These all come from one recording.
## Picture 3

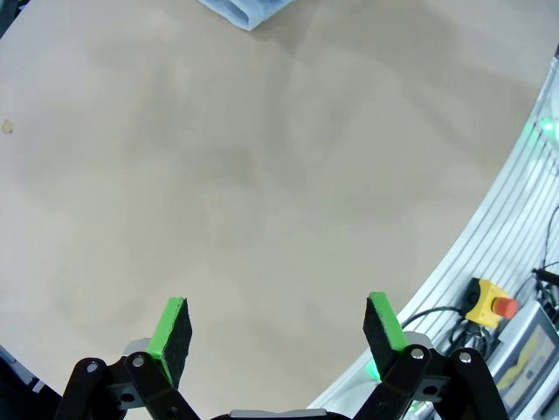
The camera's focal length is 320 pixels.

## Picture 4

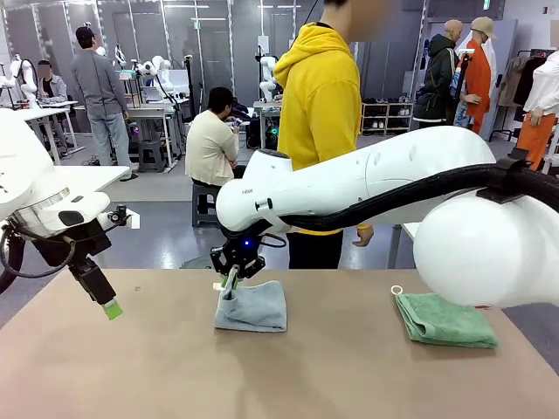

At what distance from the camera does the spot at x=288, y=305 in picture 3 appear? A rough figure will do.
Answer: Around 331mm.
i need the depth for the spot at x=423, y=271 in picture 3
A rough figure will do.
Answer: Around 353mm.
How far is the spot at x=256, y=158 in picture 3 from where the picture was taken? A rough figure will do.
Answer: Around 303mm.
